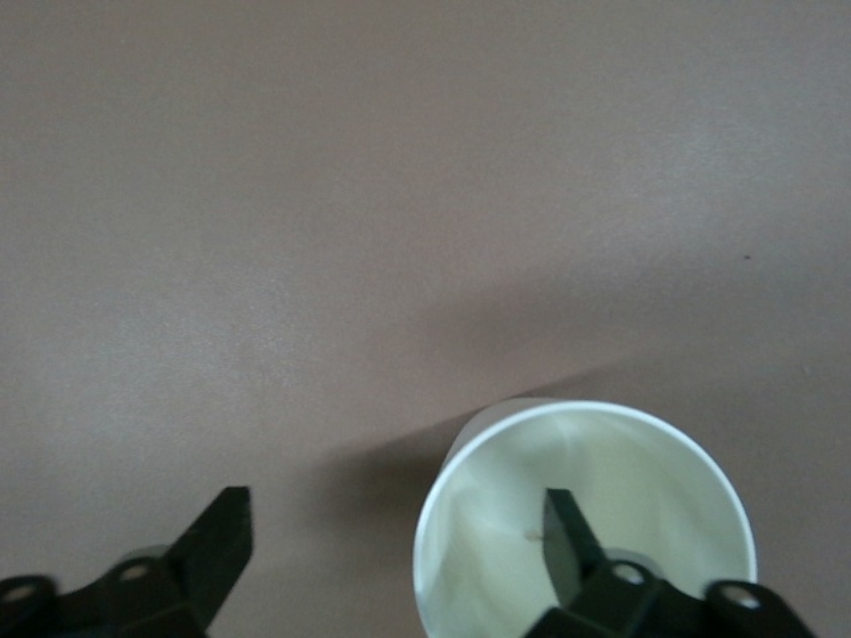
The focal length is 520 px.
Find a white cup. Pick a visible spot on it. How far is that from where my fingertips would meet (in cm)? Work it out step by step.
Where the fingertips would meet: at (397, 519), depth ≈ 16.4 cm
White cup: at (657, 501), depth ≈ 16.5 cm
Ahead = object depth - fingertip depth = 16.5 - 16.4 = 0.1 cm
Right of the fingertips ≈ 8.4 cm
Down from the fingertips ≈ -0.5 cm
Distance = sqrt(ahead^2 + right^2 + down^2) = sqrt(0.1^2 + 8.4^2 + (-0.5)^2) = 8.4 cm
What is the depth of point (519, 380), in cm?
20.5
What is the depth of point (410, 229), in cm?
20.7
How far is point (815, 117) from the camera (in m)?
0.206
